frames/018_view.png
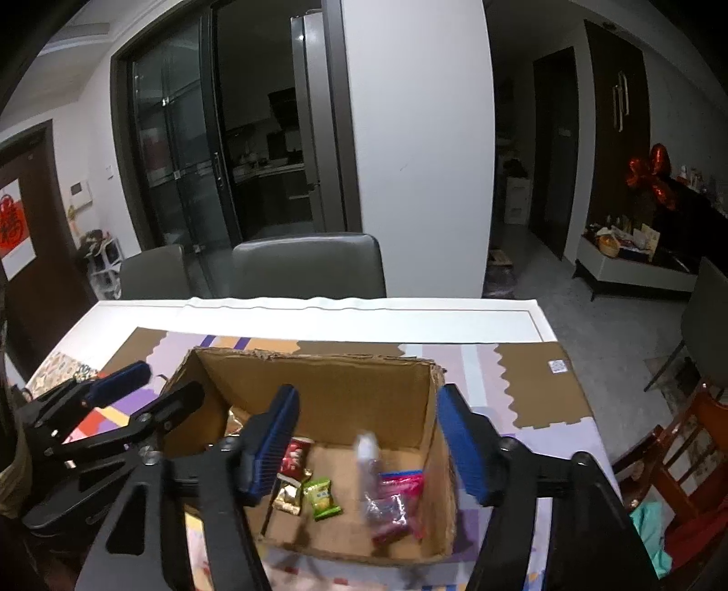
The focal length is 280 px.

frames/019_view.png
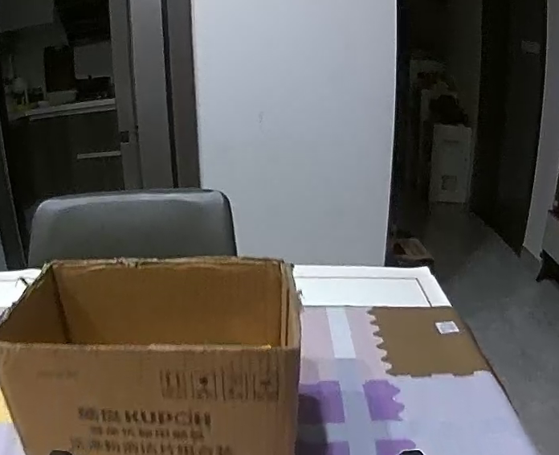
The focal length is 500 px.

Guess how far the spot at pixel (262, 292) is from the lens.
1.5 ft
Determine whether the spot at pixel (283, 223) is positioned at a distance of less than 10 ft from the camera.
yes
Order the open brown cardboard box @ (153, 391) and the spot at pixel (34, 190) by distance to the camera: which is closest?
the open brown cardboard box @ (153, 391)
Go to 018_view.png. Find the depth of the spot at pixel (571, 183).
5.9 ft
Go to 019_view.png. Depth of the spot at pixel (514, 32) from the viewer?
9.0 ft
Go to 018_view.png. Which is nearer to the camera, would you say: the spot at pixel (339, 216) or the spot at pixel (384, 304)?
the spot at pixel (384, 304)
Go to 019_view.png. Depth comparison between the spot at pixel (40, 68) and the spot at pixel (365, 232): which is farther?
the spot at pixel (40, 68)
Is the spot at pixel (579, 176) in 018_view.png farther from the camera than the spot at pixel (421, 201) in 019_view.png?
no
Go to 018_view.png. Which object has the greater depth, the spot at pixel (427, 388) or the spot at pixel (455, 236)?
the spot at pixel (455, 236)
